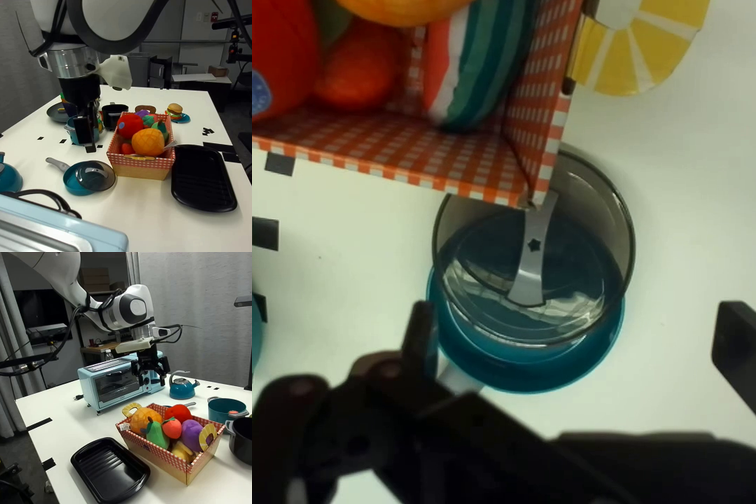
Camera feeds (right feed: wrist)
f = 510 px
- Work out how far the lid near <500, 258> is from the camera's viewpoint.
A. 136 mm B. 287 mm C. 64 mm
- B.
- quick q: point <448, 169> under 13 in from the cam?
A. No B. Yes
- B.
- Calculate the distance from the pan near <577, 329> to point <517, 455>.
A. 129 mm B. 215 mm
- B.
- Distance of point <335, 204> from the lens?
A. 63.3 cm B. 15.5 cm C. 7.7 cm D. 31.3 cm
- D.
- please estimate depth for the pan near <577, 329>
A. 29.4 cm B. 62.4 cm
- A.
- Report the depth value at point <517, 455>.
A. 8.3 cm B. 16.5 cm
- A.
